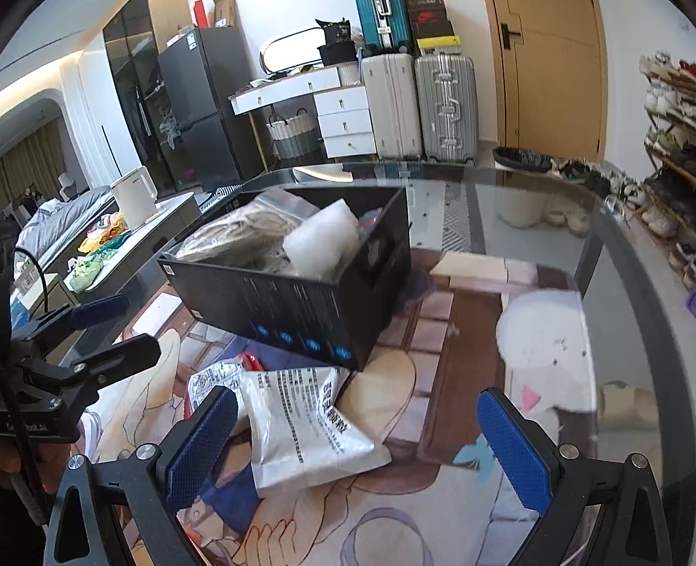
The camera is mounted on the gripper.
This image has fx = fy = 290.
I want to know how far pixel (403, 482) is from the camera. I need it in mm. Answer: 121 mm
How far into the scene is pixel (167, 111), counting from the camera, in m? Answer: 1.906 m
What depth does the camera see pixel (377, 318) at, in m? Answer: 0.191 m
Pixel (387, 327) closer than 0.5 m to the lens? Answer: Yep
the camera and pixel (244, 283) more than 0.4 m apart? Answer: Nope
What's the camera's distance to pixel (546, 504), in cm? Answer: 4.4 cm
